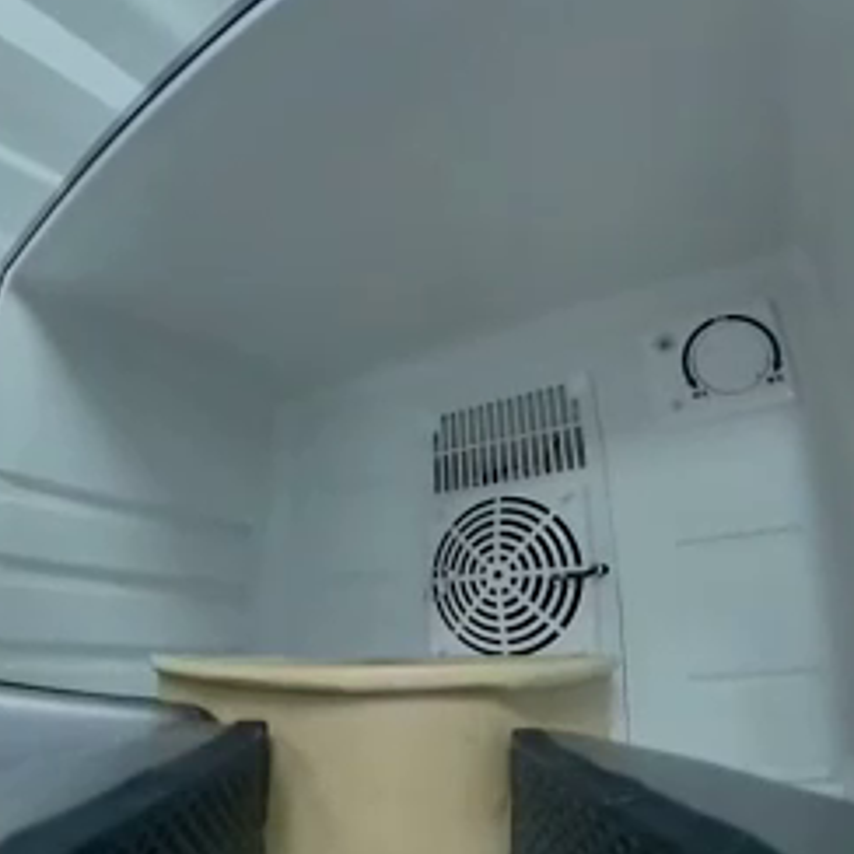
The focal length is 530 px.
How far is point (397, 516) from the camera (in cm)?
31.1
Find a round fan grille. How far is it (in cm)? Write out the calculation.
Position in the image: (509, 561)
Endpoints: (451, 633), (562, 522)
Size in the image = √((562 - 451)² + (633 - 522)²) = 157 px
Physical size ≈ 8.2 cm
Depth = focal length × physical size / size in the image = 530 × 8.2 / 157 = 27.7 cm
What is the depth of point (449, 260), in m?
0.24
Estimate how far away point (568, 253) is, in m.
0.23
